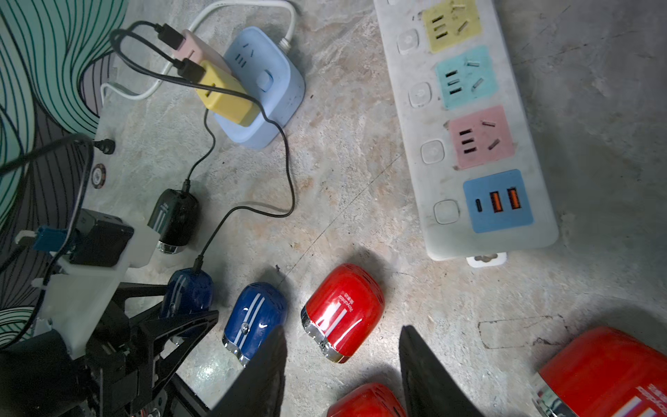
can u tell if the blue socket block @ (x=496, y=197) is left or right of gripper
Tell me briefly. Hmm, right.
tcp to the blue socket block @ (x=496, y=197) along the approach axis, how far
Tell me briefly. About 8.0 centimeters, forward only.
Shift the hand to face the power strip @ (x=478, y=181): how much over and up or down? Tell me briefly. 9.3 centimeters right and 3.0 centimeters up.
